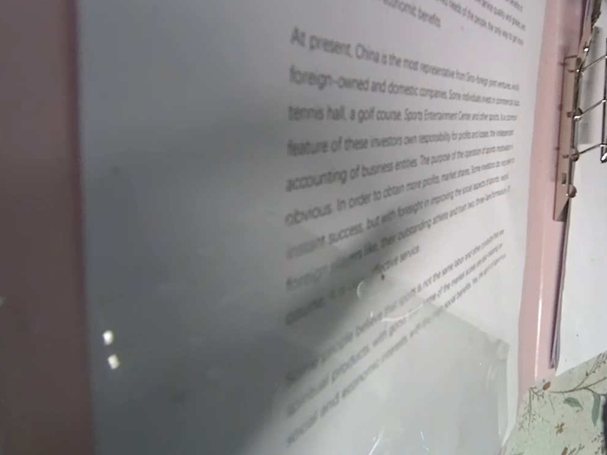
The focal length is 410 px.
[request] Quick one: depth of the spot at <557, 15>? Use a full sentence.
[reply] Along the camera's viewing axis, the spot at <557, 15> is 18 centimetres out.
[request] How far are the spot at <358, 14> and the spot at <557, 15> from each other? Use a full sentence.
[reply] Measured point to point, the spot at <358, 14> and the spot at <557, 15> are 16 centimetres apart.
[request] Say the depth of the spot at <589, 96>. Use a full sentence.
[reply] The picture puts the spot at <589, 96> at a depth of 21 centimetres.
[request] Give me the depth of the spot at <510, 188>. Answer in a sentence.
[reply] The distance from the camera to the spot at <510, 188> comes out to 19 centimetres.
[request] how far the spot at <510, 188> from the spot at <589, 96>
Use a full sentence.
[reply] Going straight from the spot at <510, 188> to the spot at <589, 96> covers 9 centimetres.
[request] what depth is the spot at <358, 14> at
Tell me briefly.
[reply] The depth of the spot at <358, 14> is 9 centimetres.
[request] Compute the depth of the spot at <594, 270> in camera coordinates. Use a full sentence.
[reply] Seen from the camera, the spot at <594, 270> lies at a depth of 25 centimetres.
[request] What's nearer the camera in this picture, the spot at <552, 252> or the spot at <585, 363>? Use a full sentence.
[reply] Looking at the spot at <552, 252> and the spot at <585, 363>, what sits nearer the lens is the spot at <552, 252>.
